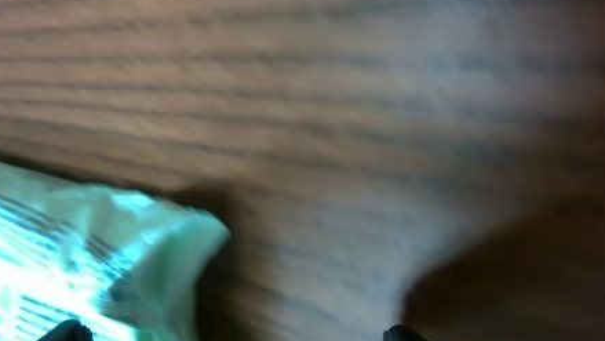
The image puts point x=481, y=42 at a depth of 3 inches.
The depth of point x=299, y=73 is 4 inches.
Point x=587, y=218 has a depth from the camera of 3 inches.
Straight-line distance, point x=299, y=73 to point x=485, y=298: 2 inches.
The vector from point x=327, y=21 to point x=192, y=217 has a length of 2 inches.
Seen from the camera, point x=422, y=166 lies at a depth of 3 inches.
